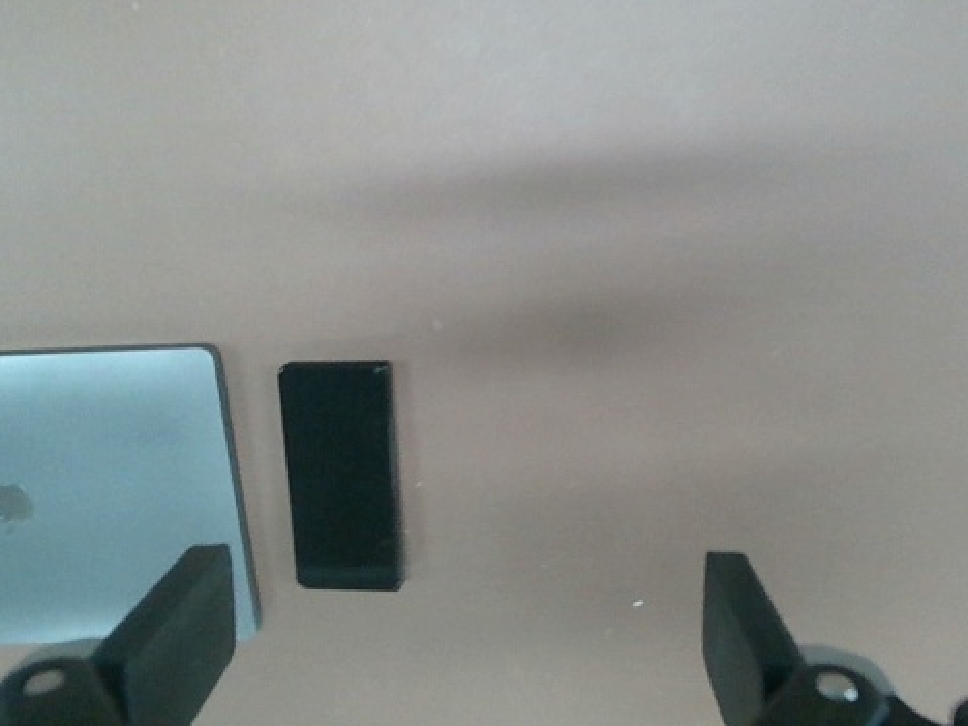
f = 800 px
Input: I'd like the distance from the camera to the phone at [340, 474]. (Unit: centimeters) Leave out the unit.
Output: 52.2
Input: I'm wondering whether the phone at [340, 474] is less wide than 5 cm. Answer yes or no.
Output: No.
